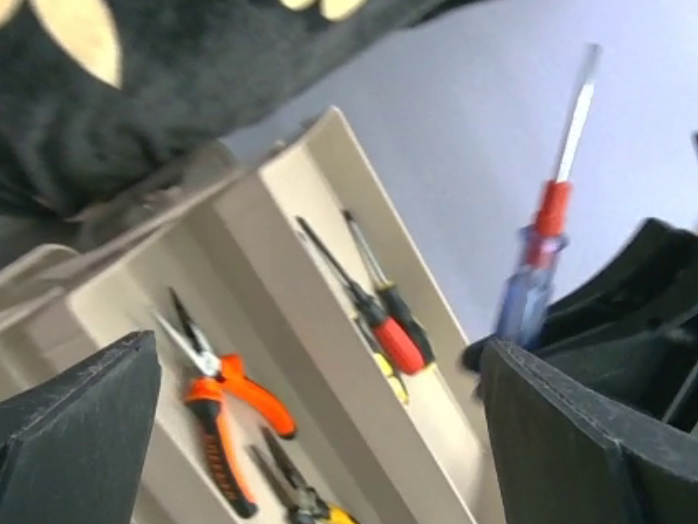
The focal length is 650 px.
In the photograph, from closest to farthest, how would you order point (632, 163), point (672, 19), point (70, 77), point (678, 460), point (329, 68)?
point (678, 460) → point (70, 77) → point (329, 68) → point (672, 19) → point (632, 163)

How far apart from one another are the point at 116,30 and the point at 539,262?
31.7 cm

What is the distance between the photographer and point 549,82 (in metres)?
0.730

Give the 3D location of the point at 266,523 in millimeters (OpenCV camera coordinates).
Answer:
(-58, 183, 450)

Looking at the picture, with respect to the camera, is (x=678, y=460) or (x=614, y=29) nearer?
(x=678, y=460)

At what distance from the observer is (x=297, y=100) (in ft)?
2.658

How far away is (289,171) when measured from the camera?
516 mm

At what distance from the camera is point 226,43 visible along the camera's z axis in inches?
18.57

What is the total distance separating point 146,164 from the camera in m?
0.532

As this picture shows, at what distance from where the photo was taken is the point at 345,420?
1.694 feet

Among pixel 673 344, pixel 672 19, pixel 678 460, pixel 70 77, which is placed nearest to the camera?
pixel 678 460

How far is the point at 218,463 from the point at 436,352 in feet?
0.880

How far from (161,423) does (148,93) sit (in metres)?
0.241

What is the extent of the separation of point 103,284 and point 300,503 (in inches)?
8.45

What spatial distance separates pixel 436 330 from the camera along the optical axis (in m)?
0.612

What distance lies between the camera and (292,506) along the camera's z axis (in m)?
0.473

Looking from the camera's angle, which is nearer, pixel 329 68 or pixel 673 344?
pixel 673 344

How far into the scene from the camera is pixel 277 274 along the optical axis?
16.98 inches

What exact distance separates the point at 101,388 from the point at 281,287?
32.7 cm

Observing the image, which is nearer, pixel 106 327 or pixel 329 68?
pixel 106 327

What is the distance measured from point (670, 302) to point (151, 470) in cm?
28.7

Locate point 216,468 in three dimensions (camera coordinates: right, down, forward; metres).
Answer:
(-0.086, 0.134, 0.417)

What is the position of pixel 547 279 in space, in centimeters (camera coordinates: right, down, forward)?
(8.5, 0.8, 28.2)
